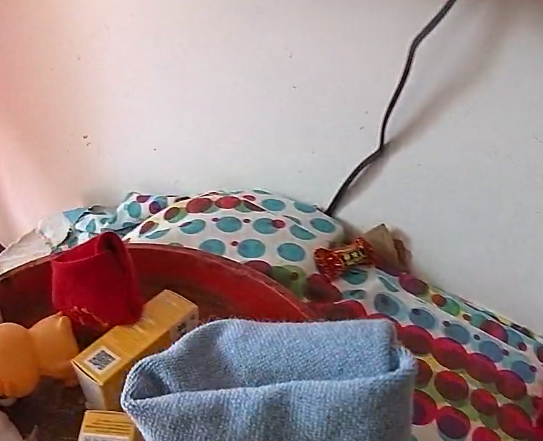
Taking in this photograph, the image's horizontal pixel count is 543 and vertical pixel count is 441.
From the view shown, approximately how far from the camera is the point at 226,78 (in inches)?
18.37

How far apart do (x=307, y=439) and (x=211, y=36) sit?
46.7 cm

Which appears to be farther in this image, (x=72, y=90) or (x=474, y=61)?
(x=72, y=90)

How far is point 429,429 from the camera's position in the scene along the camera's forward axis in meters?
0.27

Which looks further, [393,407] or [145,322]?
[145,322]

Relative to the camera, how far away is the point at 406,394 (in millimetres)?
63

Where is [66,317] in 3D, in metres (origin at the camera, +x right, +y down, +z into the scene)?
(-0.133, 0.058, 0.256)

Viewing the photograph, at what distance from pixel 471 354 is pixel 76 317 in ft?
1.01

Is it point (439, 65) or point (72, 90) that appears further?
point (72, 90)

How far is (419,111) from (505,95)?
78mm

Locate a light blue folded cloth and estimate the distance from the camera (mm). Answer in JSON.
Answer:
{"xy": [268, 439], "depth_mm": 61}

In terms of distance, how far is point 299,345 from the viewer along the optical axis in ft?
0.24

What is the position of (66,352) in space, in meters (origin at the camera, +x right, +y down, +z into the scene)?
(-0.132, 0.079, 0.251)

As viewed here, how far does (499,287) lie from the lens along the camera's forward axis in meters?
0.37

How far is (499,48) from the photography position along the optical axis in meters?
0.30

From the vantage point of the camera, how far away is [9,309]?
312 millimetres

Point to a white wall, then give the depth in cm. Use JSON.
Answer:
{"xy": [239, 68], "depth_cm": 45.4}

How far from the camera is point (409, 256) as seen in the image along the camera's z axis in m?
0.42
